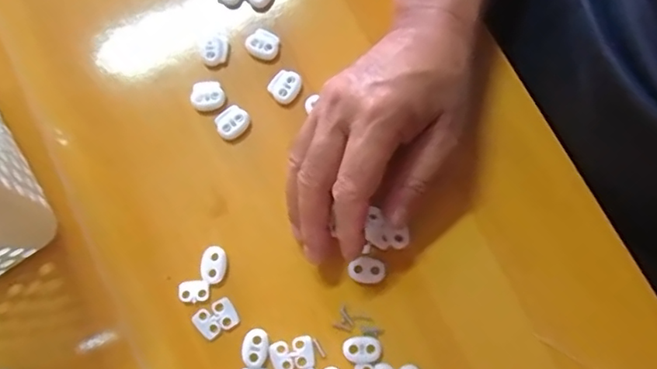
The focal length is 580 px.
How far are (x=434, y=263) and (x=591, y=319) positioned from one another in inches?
3.73

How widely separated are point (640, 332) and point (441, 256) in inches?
4.64

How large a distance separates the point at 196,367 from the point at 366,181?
0.158 m

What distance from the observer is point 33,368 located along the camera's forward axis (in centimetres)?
35.5

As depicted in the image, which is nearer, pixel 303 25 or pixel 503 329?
pixel 503 329

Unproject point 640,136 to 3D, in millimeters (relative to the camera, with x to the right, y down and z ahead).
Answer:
(169, -26, 312)

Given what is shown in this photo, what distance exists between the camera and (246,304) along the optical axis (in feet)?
1.168

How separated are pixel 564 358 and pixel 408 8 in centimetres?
22.5

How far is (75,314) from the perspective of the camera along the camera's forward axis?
36.2cm

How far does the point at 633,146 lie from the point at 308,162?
0.589 ft

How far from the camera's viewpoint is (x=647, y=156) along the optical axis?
0.315m

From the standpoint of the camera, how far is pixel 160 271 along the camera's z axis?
1.200ft

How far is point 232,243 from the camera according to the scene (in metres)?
0.361

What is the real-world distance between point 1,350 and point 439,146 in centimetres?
29.5

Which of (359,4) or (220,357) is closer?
(220,357)

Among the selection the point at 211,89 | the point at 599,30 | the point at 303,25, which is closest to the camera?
the point at 599,30

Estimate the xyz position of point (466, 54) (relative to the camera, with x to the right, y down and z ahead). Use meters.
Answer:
(0.078, -0.073, 0.325)

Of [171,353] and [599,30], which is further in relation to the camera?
[171,353]

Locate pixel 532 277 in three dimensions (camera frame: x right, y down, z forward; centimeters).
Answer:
(12.3, 5.6, 34.8)

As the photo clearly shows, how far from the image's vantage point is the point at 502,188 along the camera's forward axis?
14.10 inches

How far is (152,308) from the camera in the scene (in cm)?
35.8

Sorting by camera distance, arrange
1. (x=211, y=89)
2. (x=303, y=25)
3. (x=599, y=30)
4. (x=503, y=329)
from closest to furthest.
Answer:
(x=599, y=30) → (x=503, y=329) → (x=211, y=89) → (x=303, y=25)

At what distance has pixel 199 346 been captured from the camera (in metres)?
0.352
